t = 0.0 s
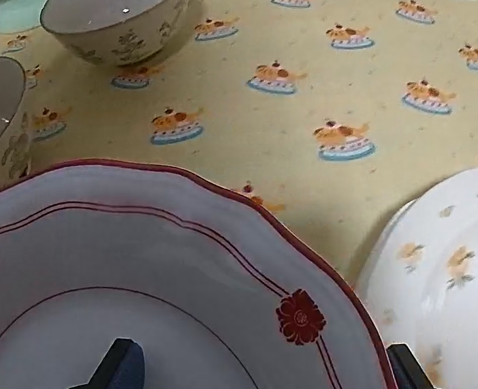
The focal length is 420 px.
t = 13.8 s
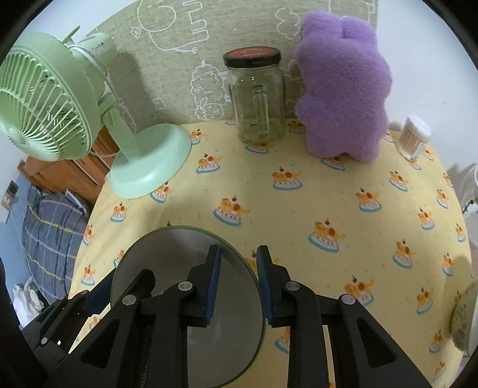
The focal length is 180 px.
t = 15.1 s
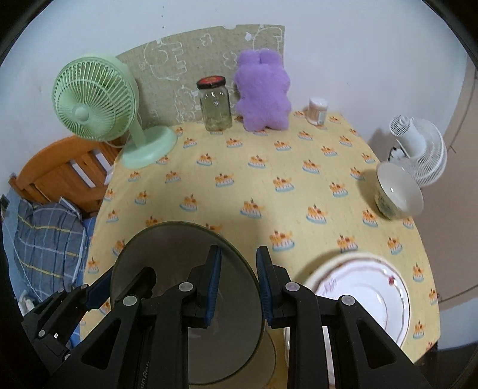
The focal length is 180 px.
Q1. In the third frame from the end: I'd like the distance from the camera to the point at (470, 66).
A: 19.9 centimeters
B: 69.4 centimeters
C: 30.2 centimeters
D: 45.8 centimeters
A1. C

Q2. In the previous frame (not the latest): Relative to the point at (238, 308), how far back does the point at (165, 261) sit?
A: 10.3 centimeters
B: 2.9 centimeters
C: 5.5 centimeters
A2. B

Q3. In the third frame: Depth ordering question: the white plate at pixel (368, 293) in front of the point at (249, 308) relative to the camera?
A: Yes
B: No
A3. B

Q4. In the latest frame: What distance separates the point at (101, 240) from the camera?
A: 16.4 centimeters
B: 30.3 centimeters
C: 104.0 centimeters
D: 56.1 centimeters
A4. B

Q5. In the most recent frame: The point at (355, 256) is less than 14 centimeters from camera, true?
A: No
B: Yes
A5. A

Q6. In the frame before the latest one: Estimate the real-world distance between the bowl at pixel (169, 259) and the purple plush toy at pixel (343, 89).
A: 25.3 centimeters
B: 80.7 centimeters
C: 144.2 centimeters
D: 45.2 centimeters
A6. A

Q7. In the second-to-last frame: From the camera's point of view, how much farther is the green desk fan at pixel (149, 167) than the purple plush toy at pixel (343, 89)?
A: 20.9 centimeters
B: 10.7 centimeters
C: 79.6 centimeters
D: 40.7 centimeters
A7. B

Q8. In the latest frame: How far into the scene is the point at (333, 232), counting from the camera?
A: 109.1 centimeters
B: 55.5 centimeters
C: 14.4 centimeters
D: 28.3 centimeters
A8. D

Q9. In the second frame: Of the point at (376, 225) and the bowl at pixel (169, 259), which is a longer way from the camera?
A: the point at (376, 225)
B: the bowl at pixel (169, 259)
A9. A

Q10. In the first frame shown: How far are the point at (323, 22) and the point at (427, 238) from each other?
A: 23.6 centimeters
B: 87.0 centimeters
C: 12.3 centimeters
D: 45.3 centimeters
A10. A

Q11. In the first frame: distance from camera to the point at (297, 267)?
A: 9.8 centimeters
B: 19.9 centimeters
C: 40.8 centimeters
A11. A

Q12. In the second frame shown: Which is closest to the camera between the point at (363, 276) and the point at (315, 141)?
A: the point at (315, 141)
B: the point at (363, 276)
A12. B

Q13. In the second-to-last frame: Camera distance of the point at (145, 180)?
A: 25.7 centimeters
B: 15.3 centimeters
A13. A

